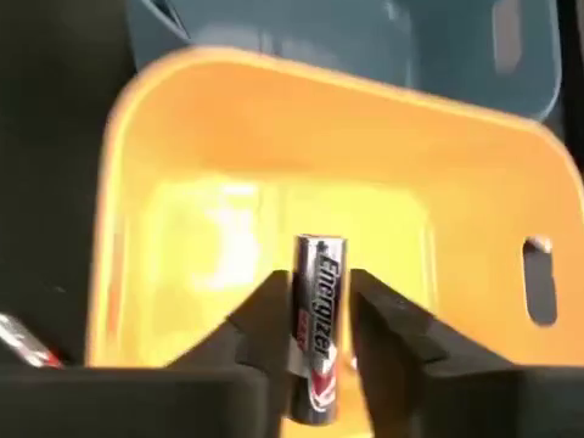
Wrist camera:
**Relative to the camera, is the yellow bin located at 163,219 nearer than the silvery battery located at 318,319?**
no

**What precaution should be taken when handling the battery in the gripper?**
Avoid short-circuiting its terminals

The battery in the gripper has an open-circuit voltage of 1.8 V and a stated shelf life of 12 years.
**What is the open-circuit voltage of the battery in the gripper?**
The open-circuit voltage of the battery is 1.8 V.

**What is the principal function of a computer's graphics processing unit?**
Its principal function is to perform the calculations needed to render images and video.

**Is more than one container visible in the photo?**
Yes, more than one container is visible.

**From the camera's point of view, which is nearer: the point at 492,206 or the point at 323,324?**
the point at 323,324

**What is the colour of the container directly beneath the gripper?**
Yellow-orange

